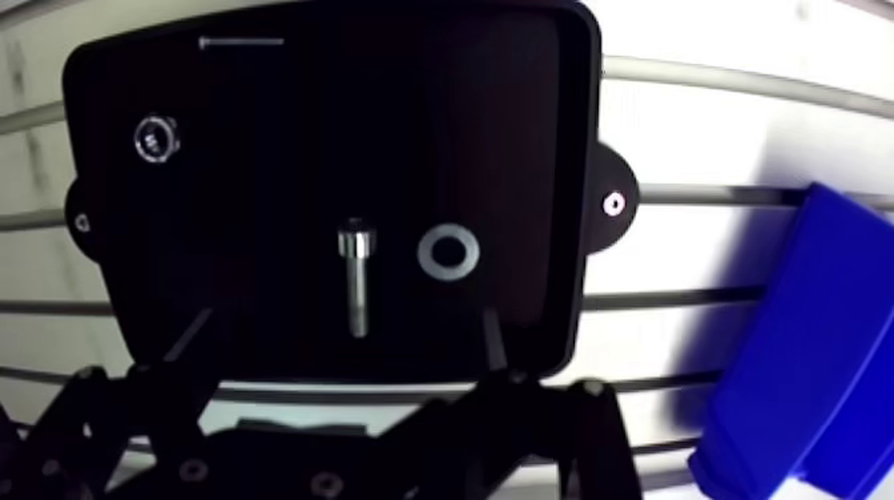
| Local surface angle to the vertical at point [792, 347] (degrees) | 2 |
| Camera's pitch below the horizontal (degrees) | 65 |
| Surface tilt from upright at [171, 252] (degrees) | 88 |
